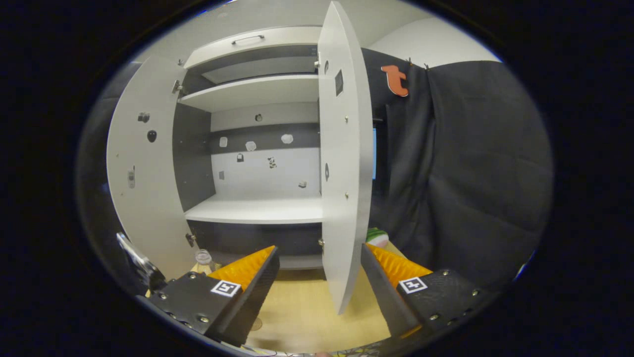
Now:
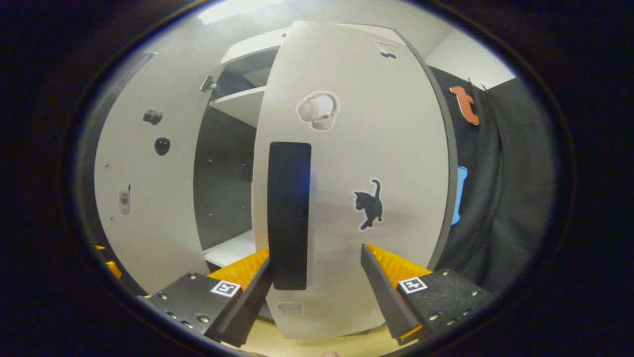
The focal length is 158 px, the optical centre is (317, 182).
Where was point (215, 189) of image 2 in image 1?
[186, 163]
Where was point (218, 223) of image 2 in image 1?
[191, 189]
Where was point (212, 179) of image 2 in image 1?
[184, 156]
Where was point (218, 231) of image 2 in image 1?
[192, 196]
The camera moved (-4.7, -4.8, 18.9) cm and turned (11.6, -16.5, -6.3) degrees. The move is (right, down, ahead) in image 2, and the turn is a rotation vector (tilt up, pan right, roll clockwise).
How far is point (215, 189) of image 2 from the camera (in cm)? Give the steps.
Same point in image 1: (186, 163)
Lens distortion: too large to triangulate
Depth by eye: about 38.9 cm
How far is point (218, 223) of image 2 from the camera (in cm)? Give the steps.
Same point in image 1: (191, 189)
Lens distortion: too large to triangulate
Depth by eye: about 39.7 cm
